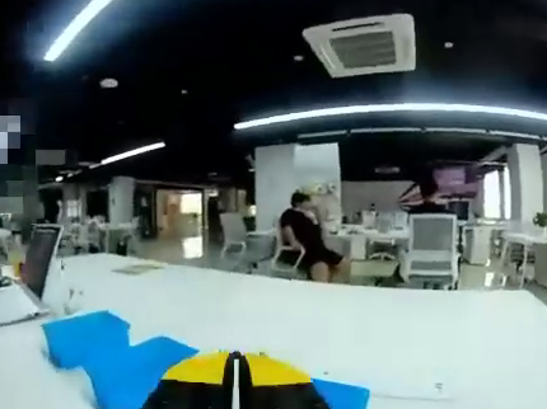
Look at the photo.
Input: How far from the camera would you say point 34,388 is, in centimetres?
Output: 21
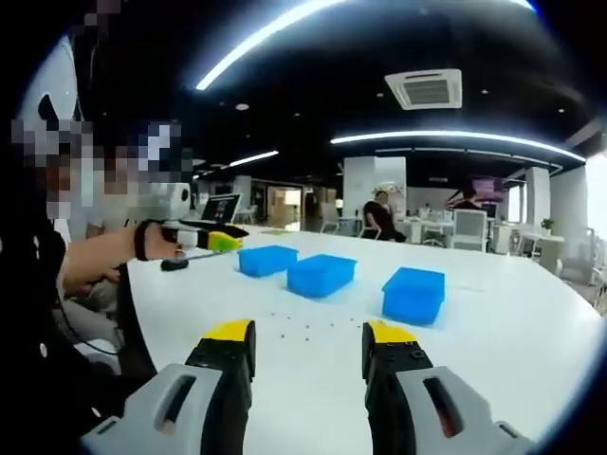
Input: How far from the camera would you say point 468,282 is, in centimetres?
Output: 46
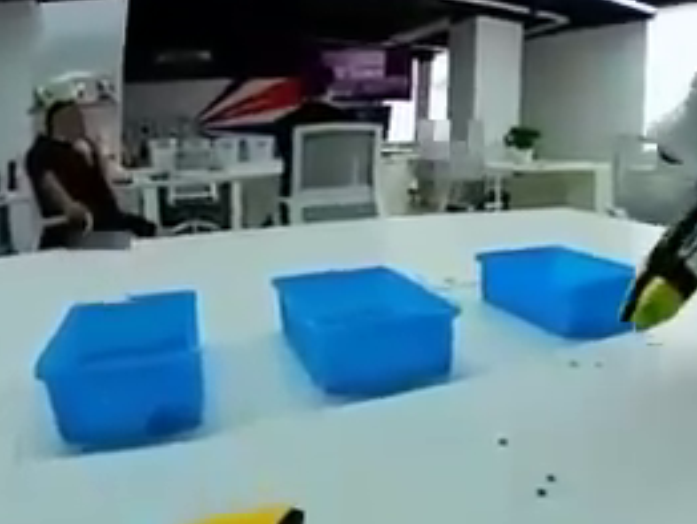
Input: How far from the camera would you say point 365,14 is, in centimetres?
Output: 498
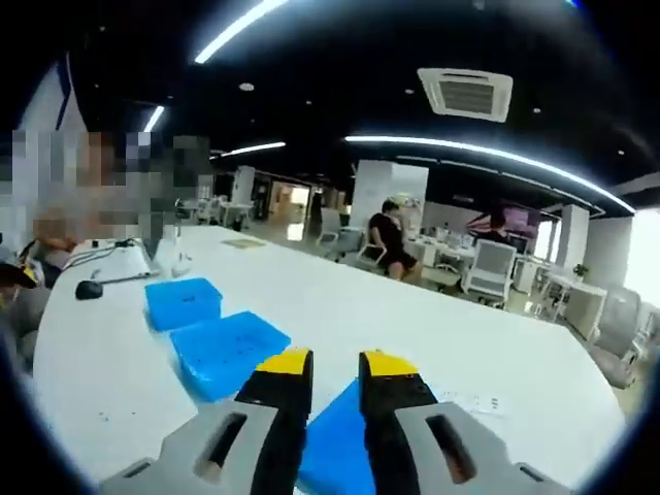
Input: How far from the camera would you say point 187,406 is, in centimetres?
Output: 18
